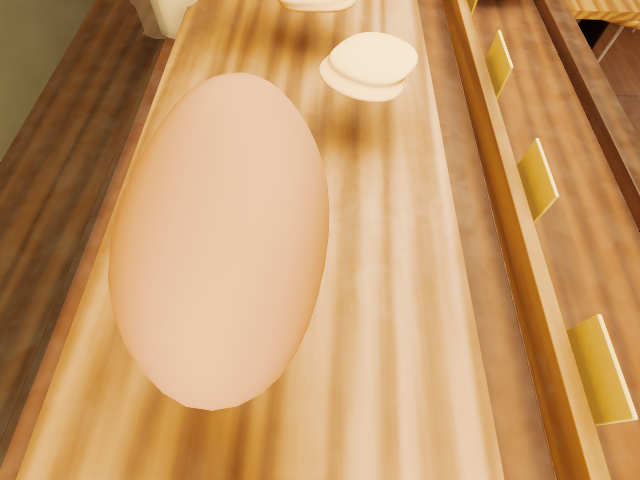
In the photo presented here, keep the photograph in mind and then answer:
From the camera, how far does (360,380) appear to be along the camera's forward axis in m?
0.399

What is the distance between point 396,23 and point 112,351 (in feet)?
2.339

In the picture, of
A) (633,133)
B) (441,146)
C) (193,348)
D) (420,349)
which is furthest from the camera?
(633,133)

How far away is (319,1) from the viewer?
58.9cm

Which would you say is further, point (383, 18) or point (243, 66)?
point (383, 18)

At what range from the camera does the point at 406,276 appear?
1.509ft

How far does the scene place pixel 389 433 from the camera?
0.375 metres

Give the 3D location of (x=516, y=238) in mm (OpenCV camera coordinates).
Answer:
(259, -2, 508)

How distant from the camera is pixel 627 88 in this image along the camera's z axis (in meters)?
2.248

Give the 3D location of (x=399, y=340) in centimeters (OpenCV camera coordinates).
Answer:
(8.7, 11.0, 42.1)

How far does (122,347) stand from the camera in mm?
413

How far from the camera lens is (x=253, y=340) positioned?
22.8 centimetres

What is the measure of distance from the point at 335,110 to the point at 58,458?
54.5 centimetres

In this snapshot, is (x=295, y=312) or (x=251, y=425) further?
(x=251, y=425)

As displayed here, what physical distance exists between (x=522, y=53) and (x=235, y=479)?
97.4 cm

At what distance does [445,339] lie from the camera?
422mm

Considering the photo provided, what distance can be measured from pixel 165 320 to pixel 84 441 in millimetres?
254

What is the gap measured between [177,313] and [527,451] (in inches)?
16.38

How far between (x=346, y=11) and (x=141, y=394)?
73.1cm

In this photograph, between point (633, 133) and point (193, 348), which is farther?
point (633, 133)

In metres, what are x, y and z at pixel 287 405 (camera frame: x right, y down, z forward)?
(-0.033, 0.166, 0.386)

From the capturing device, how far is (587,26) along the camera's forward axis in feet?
5.746

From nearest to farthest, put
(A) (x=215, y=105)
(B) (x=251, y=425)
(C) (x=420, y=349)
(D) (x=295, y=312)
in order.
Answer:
(D) (x=295, y=312) → (A) (x=215, y=105) → (B) (x=251, y=425) → (C) (x=420, y=349)
